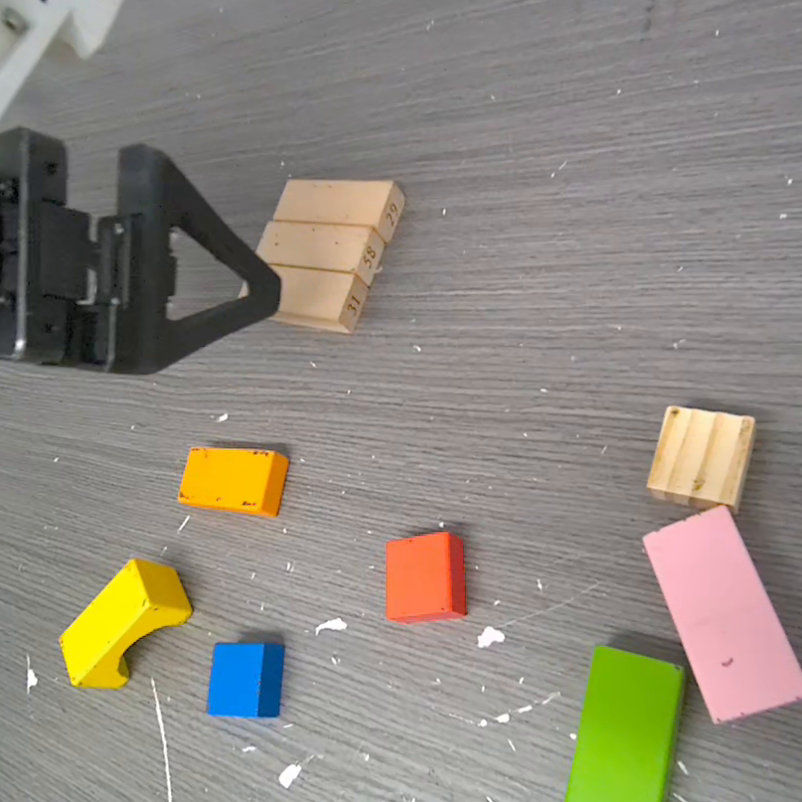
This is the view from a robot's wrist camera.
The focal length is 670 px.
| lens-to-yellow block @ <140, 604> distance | 31.5 cm |
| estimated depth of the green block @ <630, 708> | 21.7 cm |
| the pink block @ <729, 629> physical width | 3.0 cm |
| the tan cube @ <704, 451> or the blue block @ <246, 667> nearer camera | The tan cube |
